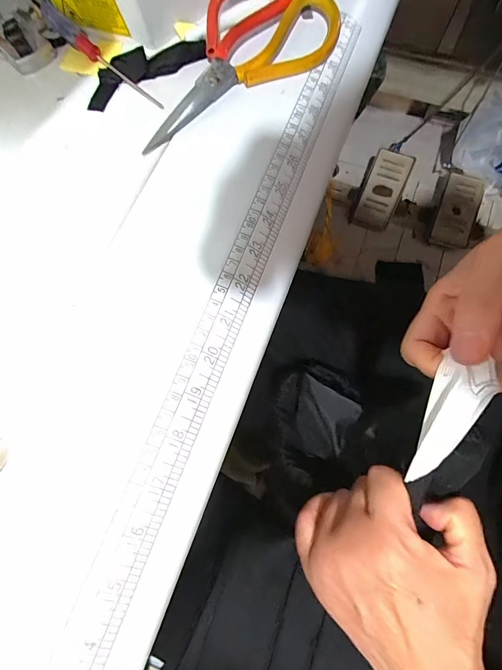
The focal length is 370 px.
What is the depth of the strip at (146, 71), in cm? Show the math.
Endpoints: (88, 103), (205, 42)
Physical size ≈ 10.2 cm
Size in pixels = √((205 - 88)² + (103 - 42)²) = 132 px
Distance = focal length × physical size / size in pixels = 370 × 10.2 / 132 = 28.6 cm
